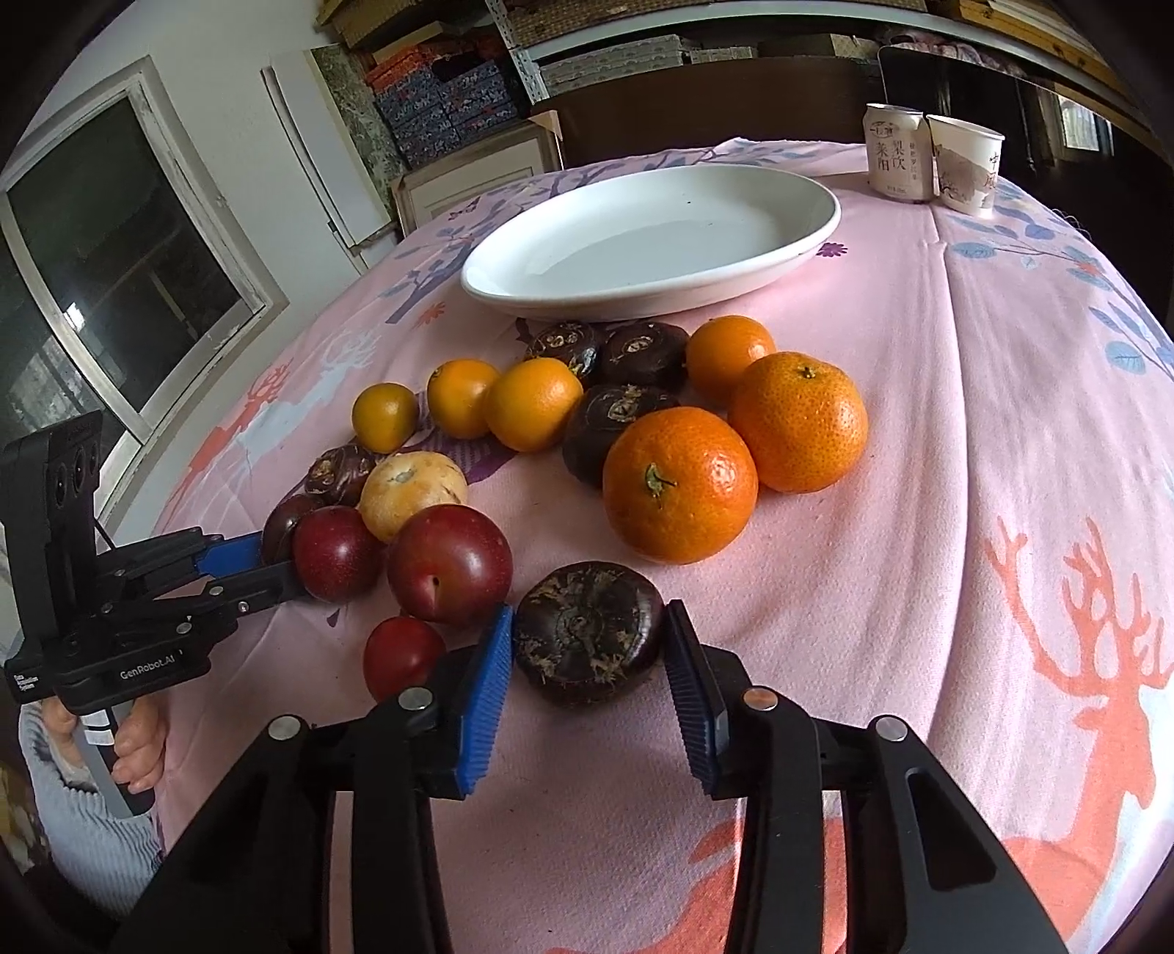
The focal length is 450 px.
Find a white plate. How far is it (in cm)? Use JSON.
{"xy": [690, 236], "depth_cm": 27.0}
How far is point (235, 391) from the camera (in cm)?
95.0
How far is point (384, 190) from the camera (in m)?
1.198
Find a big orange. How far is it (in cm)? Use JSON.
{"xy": [679, 475], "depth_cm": 11.2}
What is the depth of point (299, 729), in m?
0.062
